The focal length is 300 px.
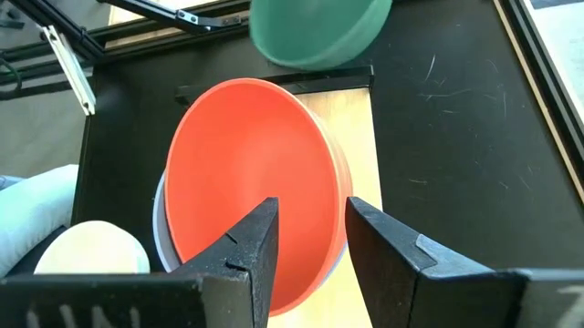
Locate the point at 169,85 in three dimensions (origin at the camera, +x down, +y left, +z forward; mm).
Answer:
(-146, 221, 544)

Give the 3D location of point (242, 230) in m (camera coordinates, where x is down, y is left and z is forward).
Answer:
(0.017, 0.013, 0.079)

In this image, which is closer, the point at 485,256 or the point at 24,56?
the point at 485,256

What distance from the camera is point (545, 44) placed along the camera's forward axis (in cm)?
43.9

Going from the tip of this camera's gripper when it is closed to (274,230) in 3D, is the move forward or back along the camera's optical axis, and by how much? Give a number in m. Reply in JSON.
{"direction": "back", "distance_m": 0.023}

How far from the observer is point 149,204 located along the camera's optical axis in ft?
1.532

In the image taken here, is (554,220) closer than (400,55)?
Yes

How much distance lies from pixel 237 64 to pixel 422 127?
0.328m

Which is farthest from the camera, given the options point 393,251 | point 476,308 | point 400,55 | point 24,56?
point 24,56

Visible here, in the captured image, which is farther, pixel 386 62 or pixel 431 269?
pixel 386 62

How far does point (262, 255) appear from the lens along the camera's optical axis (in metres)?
0.070

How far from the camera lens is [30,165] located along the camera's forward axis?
148.8cm

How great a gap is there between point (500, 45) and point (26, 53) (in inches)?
34.56

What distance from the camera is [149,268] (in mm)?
393

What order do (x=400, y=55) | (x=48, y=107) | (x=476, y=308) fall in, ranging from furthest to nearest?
(x=48, y=107)
(x=400, y=55)
(x=476, y=308)

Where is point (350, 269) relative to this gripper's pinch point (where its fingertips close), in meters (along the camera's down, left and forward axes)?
(0.072, -0.041, 0.150)

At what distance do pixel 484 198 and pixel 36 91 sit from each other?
217.2cm

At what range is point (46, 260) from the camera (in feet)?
1.259

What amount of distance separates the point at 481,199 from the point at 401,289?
15.66 inches

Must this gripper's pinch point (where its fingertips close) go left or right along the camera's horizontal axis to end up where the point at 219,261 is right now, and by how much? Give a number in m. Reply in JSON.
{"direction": "left", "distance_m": 0.025}

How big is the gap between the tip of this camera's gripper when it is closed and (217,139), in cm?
13.2

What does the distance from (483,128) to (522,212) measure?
124 mm

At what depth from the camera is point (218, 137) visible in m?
0.218

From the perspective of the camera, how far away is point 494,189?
39.7 cm

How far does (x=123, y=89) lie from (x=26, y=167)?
1386 millimetres

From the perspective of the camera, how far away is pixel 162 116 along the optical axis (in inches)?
20.58

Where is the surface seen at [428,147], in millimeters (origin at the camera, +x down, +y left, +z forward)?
(-26, -198, 430)
